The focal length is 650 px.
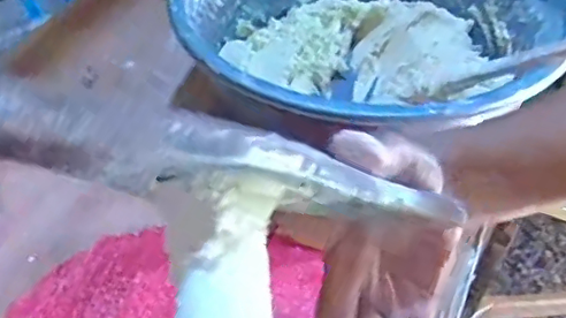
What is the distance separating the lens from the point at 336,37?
86.3cm

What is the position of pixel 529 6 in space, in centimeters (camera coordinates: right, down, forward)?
(27.4, -17.0, 72.6)

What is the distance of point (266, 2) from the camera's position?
0.865 m

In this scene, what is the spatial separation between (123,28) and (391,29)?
1.188 feet

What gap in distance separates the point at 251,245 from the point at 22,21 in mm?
921

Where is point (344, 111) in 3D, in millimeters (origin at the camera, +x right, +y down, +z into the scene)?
(51, -40, 541)

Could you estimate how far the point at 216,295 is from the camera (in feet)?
0.728

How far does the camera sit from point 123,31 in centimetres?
88.0

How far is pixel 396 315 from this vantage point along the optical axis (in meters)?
0.339

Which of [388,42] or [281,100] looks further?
[388,42]

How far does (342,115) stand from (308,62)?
267 millimetres

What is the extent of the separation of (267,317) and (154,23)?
738mm

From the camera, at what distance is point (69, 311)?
57.6 cm

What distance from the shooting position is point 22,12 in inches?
39.97

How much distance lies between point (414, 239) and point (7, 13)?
0.863 m

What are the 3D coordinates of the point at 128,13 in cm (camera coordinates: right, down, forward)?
(-21.6, -20.3, 89.7)

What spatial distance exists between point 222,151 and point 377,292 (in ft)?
0.530

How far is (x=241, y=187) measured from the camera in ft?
0.726

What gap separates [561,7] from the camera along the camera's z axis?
67.6cm
